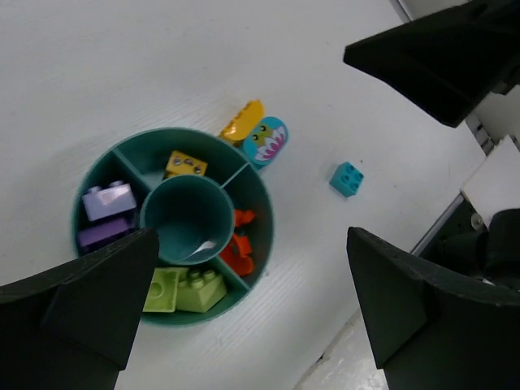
<question>If I pad the canvas so the round teal dish seen at (116, 166) ends up centred, which side needs no padding, right or left?</question>
<answer>Right.</answer>
<question>Which way should the round teal dish seen at (116, 166) slide to get farther from the centre of the photo, right or left?</question>
<answer>Left.</answer>
